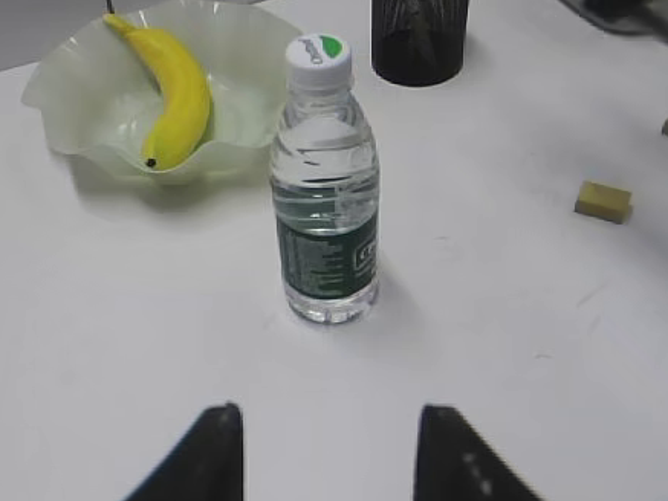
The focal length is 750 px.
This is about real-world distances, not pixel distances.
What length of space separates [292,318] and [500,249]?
14.4 centimetres

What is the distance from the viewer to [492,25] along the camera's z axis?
68.8cm

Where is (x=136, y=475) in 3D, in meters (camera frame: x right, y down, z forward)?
(-0.102, 0.117, 0.386)

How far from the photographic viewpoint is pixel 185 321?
457 mm

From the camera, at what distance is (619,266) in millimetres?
477

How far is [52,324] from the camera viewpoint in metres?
0.458

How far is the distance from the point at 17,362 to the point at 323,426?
0.186 metres

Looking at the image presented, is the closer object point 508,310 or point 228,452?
point 228,452

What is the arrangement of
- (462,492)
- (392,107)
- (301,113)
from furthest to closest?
(392,107), (301,113), (462,492)

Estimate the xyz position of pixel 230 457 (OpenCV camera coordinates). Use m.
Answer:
(-0.014, 0.028, 0.101)

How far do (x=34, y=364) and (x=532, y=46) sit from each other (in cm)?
47.8

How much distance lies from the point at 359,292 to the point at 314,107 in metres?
0.127

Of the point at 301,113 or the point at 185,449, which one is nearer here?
the point at 185,449

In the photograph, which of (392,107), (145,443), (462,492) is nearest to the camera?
(462,492)

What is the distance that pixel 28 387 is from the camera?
16.78 inches

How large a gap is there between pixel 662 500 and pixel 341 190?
217mm

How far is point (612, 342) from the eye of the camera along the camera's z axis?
43.6cm

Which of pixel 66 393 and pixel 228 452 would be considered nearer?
pixel 228 452

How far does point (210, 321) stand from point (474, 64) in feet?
1.102

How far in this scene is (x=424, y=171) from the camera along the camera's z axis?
547 mm

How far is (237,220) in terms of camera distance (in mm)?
518

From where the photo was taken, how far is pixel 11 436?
1.327ft

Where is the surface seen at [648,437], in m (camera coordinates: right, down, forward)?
(0.162, 0.097, 0.395)
